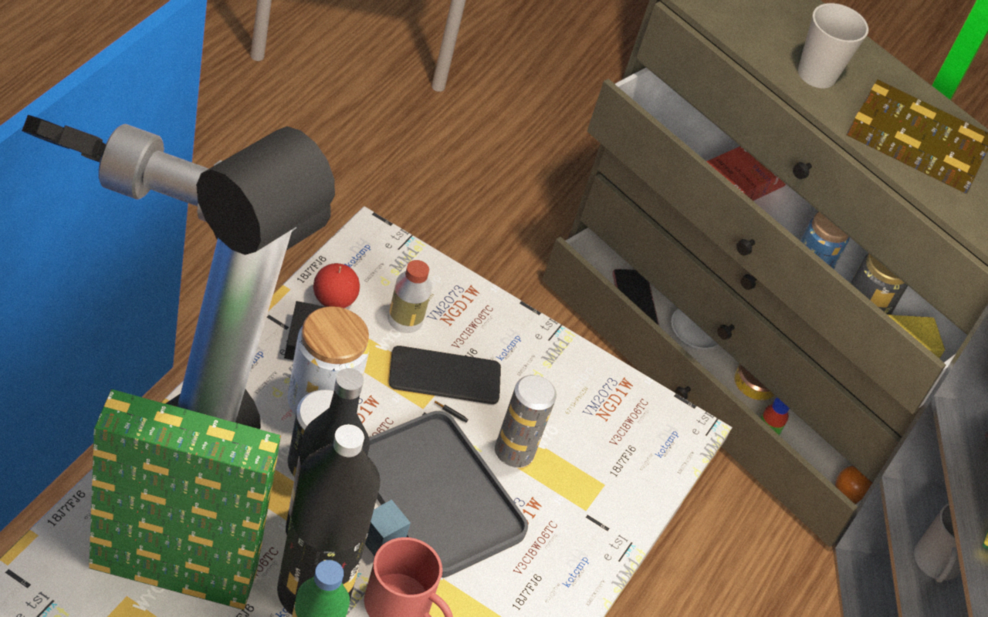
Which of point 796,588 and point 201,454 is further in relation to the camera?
point 796,588

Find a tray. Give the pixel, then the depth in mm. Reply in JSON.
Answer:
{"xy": [445, 491], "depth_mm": 2138}

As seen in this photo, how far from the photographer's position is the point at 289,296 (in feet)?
7.53

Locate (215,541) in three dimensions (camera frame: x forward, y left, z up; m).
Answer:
(1.882, 0.306, -0.257)

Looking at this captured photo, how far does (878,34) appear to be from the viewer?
13.134ft

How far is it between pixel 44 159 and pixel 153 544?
1.898 feet

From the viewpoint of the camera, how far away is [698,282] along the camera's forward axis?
303.2 cm

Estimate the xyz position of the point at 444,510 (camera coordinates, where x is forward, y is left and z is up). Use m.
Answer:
(2.119, 0.061, -0.251)

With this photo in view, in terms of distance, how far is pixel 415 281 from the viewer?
2.23m

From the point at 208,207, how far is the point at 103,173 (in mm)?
263

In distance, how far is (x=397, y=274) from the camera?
2.36m

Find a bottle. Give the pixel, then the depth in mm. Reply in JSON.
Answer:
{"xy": [329, 513], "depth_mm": 1814}

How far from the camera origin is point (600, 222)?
10.361ft

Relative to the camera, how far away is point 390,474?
2.14 m

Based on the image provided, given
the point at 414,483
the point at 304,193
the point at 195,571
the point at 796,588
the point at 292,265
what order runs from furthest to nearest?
the point at 292,265
the point at 796,588
the point at 414,483
the point at 195,571
the point at 304,193

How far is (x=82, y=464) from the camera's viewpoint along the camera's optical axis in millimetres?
2817

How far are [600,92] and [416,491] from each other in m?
1.00

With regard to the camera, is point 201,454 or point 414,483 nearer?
point 201,454

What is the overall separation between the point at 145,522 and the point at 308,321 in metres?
0.34
